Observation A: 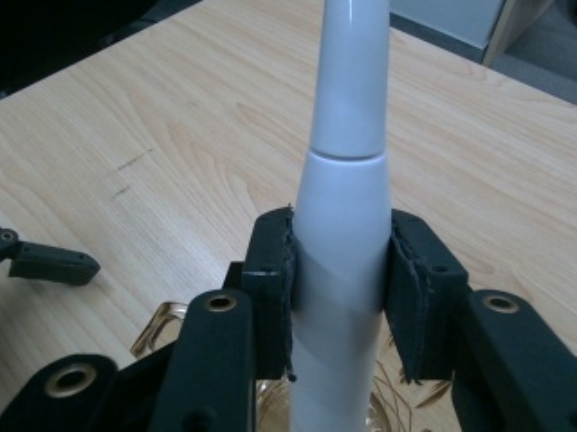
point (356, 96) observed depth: 7.6 cm
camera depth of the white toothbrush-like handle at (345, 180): 8.0 cm
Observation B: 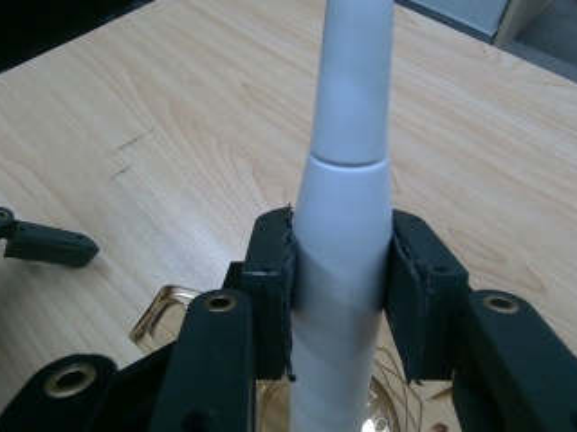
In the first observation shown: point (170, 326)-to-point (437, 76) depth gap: 11.7 cm
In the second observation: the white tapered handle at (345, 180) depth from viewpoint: 7.9 cm
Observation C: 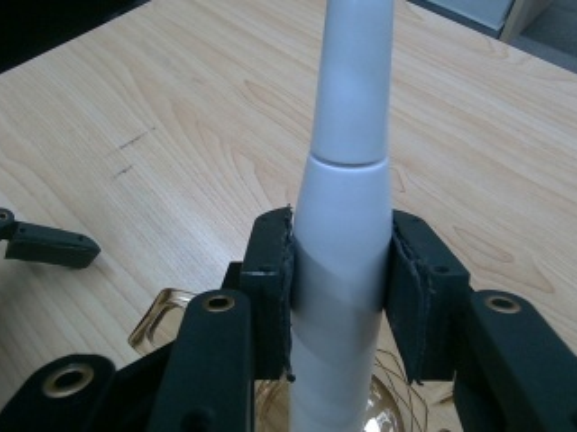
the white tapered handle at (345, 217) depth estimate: 8.0 cm
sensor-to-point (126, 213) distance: 24.8 cm
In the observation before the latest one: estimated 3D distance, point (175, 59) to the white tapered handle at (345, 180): 30.4 cm
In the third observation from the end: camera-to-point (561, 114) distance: 30.5 cm
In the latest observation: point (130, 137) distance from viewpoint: 28.4 cm
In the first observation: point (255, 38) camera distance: 38.1 cm
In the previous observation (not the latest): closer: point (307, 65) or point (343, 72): Point (343, 72)
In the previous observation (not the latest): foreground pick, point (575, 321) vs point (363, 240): Point (363, 240)
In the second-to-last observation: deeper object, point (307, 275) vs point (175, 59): Point (175, 59)
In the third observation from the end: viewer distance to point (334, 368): 9.5 cm
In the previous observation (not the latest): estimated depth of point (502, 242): 22.9 cm
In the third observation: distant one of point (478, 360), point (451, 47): Point (451, 47)
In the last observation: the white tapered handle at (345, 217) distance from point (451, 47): 30.9 cm
